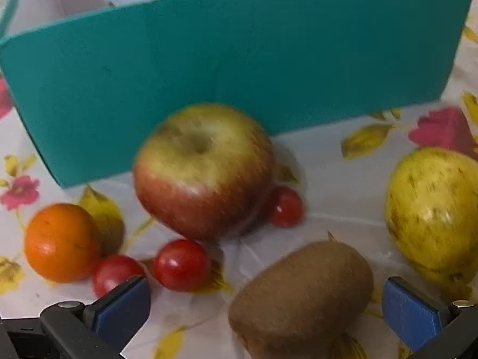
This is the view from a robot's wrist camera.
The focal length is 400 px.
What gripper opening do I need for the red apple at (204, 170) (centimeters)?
Looks like 6.3 cm.
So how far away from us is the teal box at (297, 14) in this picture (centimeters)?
About 19.0 cm.
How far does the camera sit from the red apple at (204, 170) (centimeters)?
I'd say 17.1 cm.
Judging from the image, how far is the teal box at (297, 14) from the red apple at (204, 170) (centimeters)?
Just about 9.2 cm.
